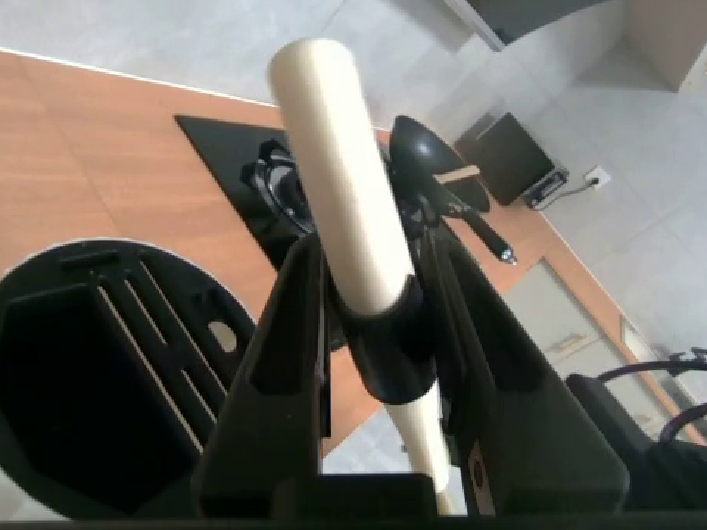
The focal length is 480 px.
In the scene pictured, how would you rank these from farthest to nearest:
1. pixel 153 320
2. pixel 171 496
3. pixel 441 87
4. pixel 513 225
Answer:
pixel 513 225
pixel 441 87
pixel 153 320
pixel 171 496

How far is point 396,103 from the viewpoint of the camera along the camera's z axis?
4.004 ft

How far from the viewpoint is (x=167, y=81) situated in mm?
737

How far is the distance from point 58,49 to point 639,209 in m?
1.788

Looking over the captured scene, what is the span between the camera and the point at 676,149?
163.9 cm

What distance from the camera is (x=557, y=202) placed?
1.830 m

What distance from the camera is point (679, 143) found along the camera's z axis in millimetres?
1633

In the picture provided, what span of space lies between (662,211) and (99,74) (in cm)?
176.4

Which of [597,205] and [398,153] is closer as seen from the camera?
[398,153]

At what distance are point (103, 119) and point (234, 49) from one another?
10.68 inches

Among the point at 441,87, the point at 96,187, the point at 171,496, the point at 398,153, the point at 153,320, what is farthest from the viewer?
the point at 441,87

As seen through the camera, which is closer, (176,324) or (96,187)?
(176,324)

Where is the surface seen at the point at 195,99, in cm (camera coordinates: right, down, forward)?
(-26.1, -27.1, 77.6)

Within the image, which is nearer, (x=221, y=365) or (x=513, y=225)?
(x=221, y=365)

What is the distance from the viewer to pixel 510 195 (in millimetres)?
1659

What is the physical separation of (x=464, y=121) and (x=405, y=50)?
581 mm

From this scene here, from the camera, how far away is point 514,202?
1720 millimetres

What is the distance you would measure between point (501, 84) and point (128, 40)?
115.6cm

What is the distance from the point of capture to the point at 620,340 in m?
1.604

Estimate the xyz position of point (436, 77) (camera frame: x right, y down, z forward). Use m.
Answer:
(0.210, -0.478, 1.225)

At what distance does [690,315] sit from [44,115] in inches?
76.14

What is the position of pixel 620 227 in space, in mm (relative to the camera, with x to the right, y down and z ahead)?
(966, -136, 1742)

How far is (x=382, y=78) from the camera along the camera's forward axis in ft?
3.552
